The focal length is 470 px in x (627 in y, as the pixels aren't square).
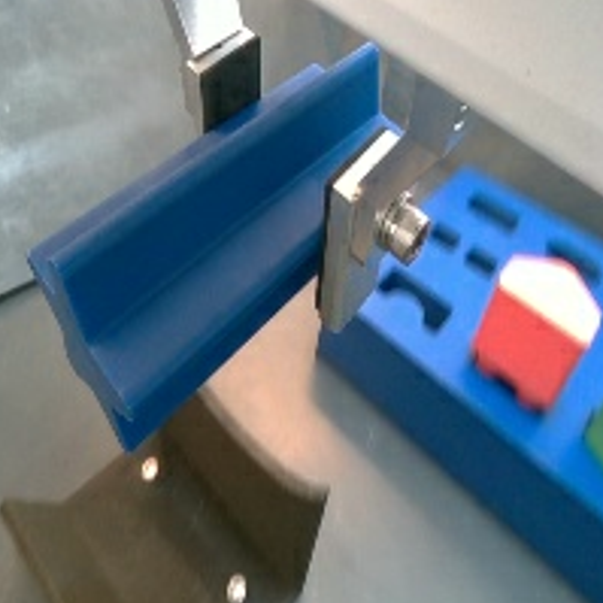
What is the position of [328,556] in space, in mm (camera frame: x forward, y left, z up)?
(273, -16, -112)

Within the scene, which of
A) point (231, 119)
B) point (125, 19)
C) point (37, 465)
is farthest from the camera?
point (125, 19)

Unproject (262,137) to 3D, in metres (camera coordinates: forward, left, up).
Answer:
(0.124, 0.010, 0.032)

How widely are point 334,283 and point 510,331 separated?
0.664ft

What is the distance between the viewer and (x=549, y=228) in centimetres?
43.9

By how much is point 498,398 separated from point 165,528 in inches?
8.25

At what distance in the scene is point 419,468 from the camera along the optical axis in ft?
1.059

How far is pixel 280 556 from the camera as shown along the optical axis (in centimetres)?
24.9

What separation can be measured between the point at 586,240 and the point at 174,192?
431mm

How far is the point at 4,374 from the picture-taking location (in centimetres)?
30.7

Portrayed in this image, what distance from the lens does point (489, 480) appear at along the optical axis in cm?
30.2

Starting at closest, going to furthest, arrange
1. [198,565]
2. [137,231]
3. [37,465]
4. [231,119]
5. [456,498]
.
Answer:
[137,231] → [231,119] → [198,565] → [37,465] → [456,498]

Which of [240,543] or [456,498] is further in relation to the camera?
[456,498]

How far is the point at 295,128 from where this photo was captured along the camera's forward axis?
0.133 m

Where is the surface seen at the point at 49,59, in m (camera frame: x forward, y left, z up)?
(0.390, 0.214, 0.155)

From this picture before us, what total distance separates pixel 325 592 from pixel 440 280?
194mm

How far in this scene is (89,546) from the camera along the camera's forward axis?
0.243 metres

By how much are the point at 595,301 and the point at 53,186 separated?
1.434ft

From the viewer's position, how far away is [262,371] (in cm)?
35.0

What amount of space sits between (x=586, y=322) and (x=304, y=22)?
0.449m

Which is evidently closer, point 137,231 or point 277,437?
point 137,231

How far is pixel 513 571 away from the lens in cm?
28.9

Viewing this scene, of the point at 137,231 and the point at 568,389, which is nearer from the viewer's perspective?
the point at 137,231
